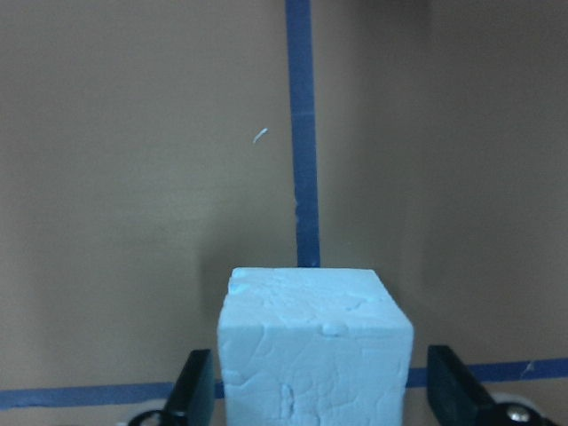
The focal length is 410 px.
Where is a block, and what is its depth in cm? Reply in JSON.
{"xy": [314, 341], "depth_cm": 12.2}
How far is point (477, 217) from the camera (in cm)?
17.7
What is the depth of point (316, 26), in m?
0.161
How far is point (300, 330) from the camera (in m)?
0.122
